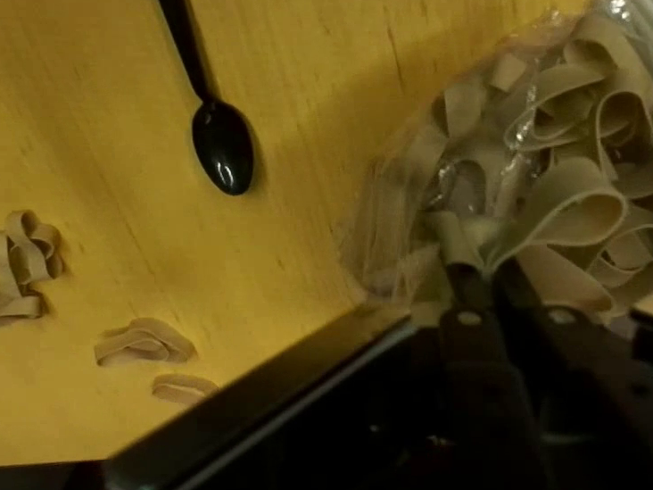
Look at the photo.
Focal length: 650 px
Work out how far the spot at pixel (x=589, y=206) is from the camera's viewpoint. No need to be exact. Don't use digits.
Eighteen centimetres.
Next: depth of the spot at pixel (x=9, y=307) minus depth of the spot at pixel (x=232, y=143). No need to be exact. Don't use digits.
Thirteen centimetres.
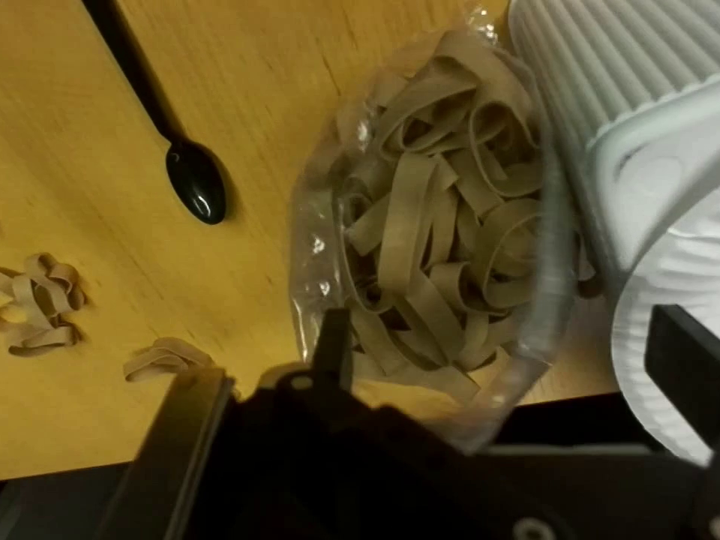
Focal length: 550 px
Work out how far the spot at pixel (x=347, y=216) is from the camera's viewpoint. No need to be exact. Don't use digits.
Twenty-three centimetres.
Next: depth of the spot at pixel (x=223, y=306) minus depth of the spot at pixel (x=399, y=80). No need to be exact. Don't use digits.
Twenty-five centimetres.
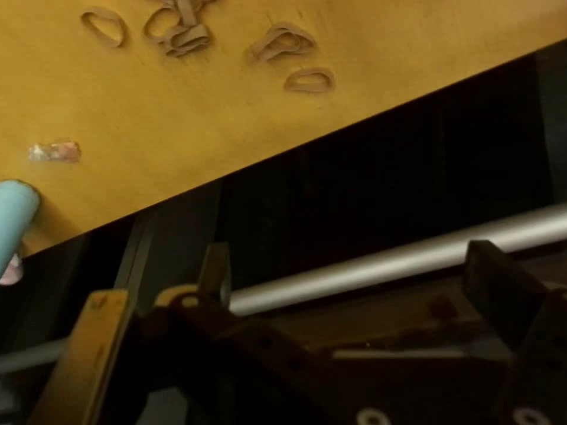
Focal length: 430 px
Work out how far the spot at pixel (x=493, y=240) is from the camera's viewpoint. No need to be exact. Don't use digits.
Forty-six centimetres.
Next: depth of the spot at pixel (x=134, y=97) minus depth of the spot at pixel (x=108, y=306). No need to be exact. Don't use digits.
Forty-four centimetres.
